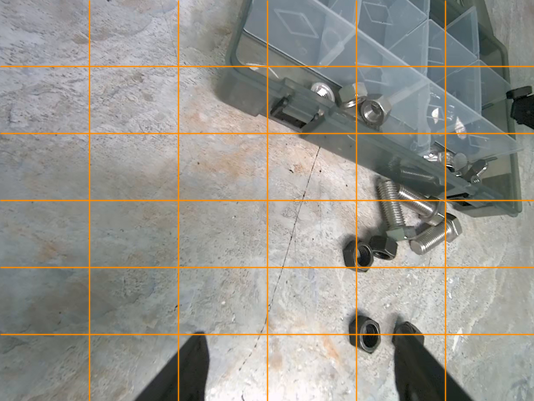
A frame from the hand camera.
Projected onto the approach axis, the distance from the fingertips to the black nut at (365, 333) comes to 3 inches.
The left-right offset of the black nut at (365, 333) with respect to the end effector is 2 inches to the right.
